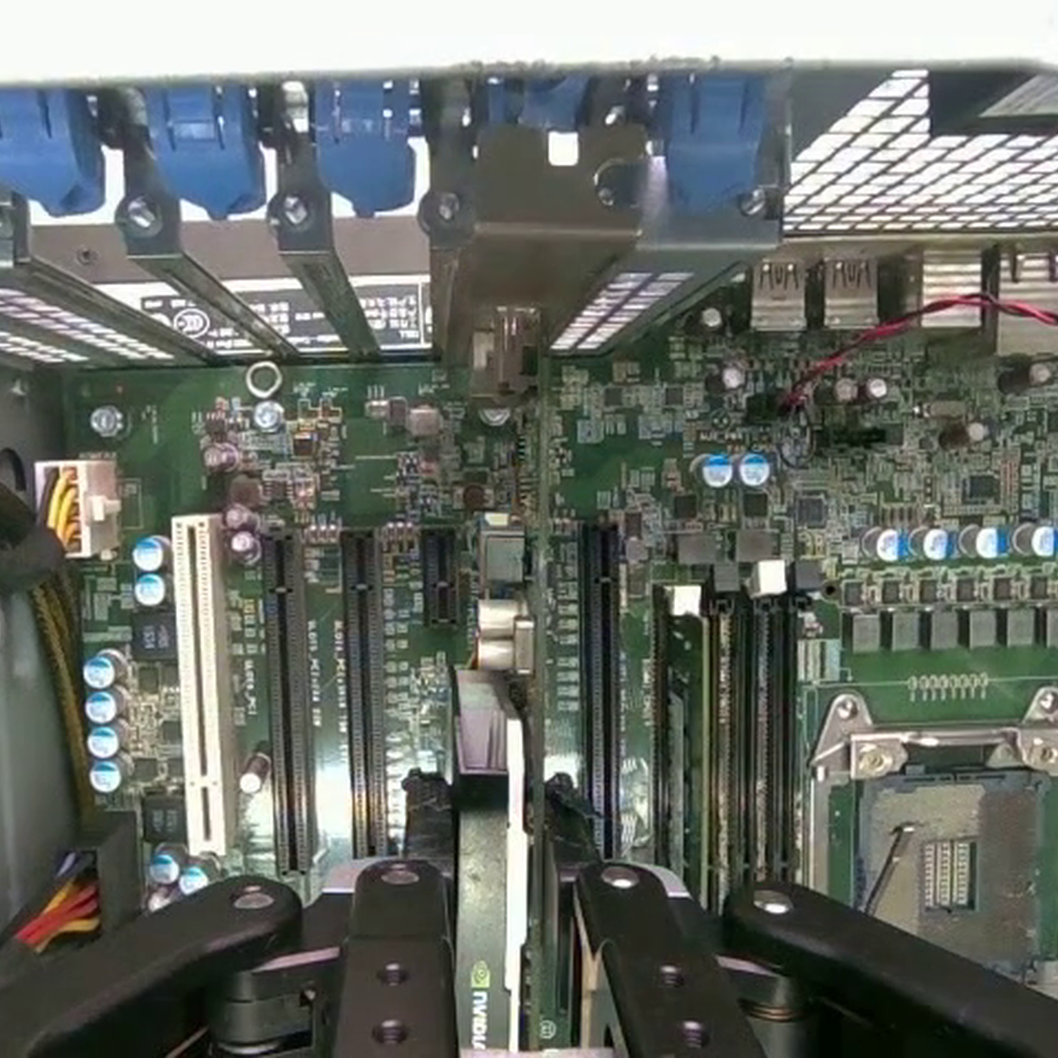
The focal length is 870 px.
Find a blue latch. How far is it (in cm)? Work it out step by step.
Pixel: (210, 139)
Opposite edges: (157, 156), (256, 145)
Size in the image = √((256 − 157)² + (156 − 145)²) = 100 px
True size ≈ 1.2 cm
Distance from the camera = focal length × true size / size in the image = 870 × 1.2 / 100 = 10.4 cm
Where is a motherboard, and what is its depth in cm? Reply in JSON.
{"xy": [810, 474], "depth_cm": 22.7}
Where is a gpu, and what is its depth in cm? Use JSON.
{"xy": [490, 739], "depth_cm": 14.1}
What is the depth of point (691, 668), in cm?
22.8
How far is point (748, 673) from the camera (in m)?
0.228
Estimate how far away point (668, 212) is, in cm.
11.4
